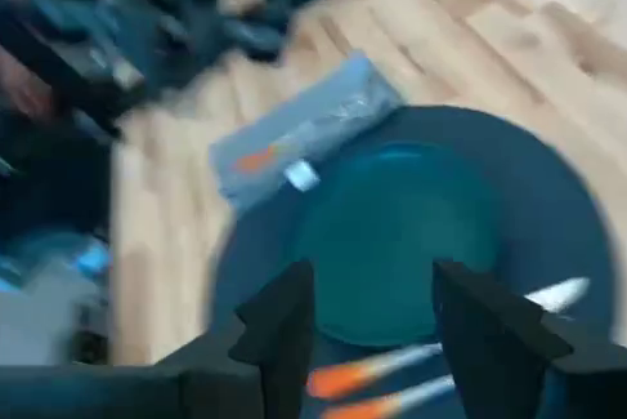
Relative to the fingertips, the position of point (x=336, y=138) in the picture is higher.
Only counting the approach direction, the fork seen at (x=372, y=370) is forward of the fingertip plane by 18.0 centimeters.
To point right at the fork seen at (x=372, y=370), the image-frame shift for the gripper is down.
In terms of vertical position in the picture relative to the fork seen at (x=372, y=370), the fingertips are further up.
